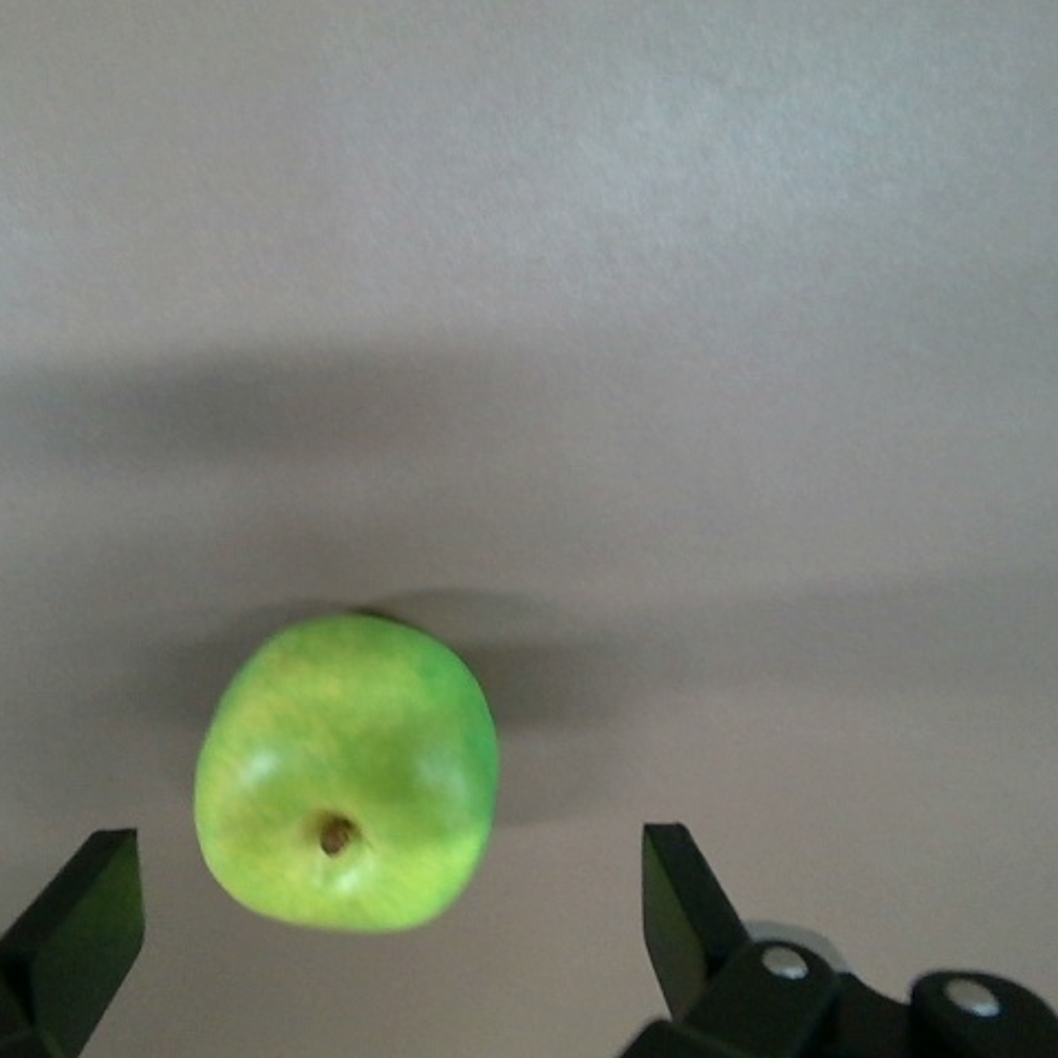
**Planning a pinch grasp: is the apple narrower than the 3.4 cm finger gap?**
No.

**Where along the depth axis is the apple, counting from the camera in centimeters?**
19.5 cm.

